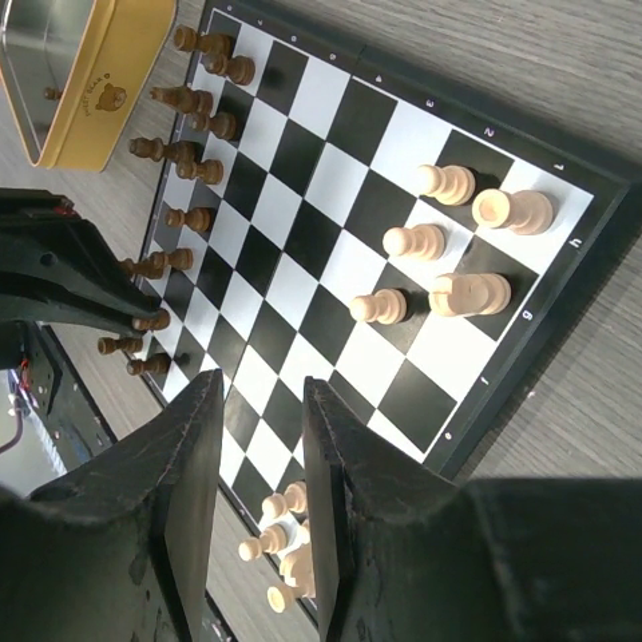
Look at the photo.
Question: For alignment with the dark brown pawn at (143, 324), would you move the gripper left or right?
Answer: Left

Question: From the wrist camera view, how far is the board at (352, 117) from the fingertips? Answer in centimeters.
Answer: 17.7 centimeters

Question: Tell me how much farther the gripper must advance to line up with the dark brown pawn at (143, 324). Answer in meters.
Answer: 0.161 meters

